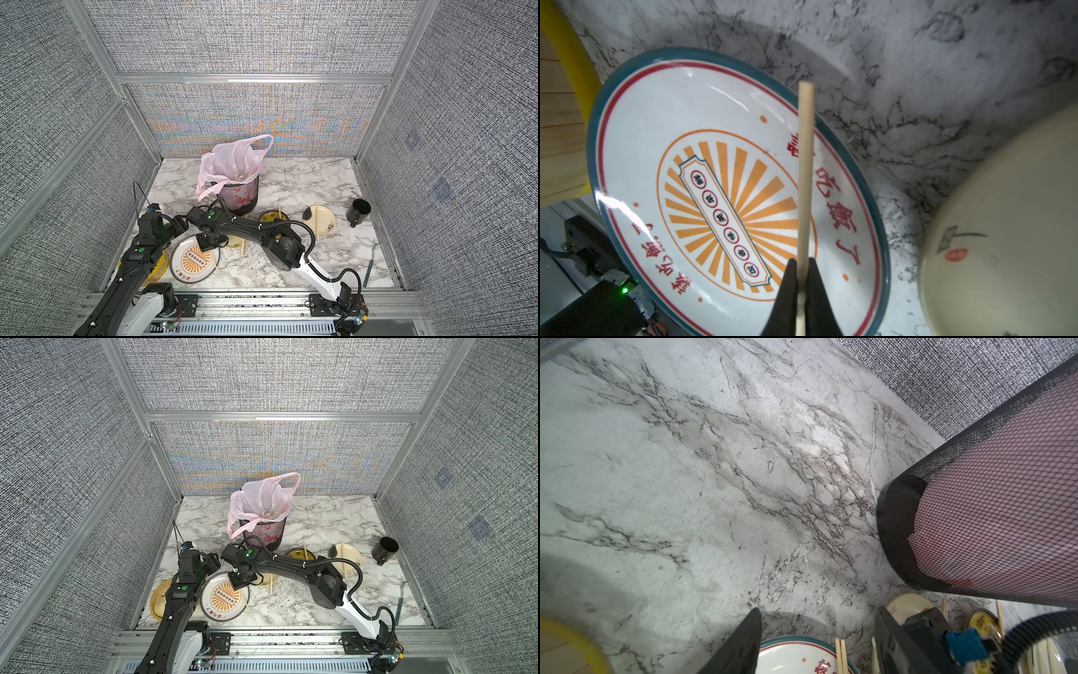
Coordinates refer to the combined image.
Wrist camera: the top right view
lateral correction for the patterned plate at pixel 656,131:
left
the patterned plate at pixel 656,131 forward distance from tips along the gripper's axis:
0.048 m
